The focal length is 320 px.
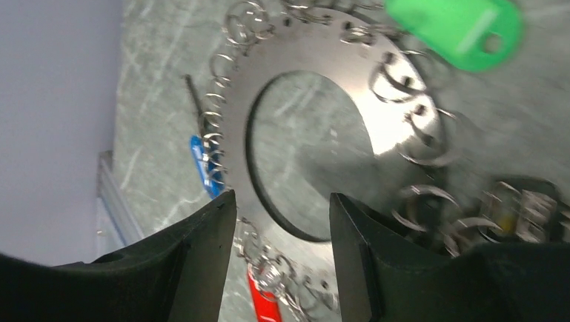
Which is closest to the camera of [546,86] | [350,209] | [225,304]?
[546,86]

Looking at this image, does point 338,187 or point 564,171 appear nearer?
point 564,171

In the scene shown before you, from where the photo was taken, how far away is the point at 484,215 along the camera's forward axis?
0.349 ft

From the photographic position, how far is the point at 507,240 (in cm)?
10.1

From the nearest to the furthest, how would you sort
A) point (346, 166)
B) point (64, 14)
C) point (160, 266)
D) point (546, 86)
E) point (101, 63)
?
1. point (160, 266)
2. point (546, 86)
3. point (346, 166)
4. point (64, 14)
5. point (101, 63)

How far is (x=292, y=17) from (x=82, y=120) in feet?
1.059

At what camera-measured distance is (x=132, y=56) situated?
0.975 feet

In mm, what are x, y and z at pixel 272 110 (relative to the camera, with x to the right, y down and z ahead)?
(-7, -27, 174)

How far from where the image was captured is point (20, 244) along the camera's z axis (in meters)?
0.439

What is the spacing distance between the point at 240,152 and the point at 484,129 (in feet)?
0.437

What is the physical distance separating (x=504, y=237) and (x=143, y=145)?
307mm

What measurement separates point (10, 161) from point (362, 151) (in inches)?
15.24

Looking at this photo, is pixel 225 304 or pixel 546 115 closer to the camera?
pixel 546 115

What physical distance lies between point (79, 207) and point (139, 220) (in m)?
0.154

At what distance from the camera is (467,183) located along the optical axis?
0.358ft

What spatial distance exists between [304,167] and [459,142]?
77 mm

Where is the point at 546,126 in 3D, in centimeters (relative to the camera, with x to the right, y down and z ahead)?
(7.6, -1.0, 9.0)

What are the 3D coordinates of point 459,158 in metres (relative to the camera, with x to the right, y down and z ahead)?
(0.061, -0.001, 0.109)

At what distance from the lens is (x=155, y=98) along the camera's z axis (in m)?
0.278

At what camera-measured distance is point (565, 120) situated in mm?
86

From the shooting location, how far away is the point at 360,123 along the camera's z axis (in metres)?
0.135

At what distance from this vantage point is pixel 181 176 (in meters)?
0.271

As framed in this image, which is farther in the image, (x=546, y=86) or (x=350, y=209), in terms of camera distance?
(x=350, y=209)
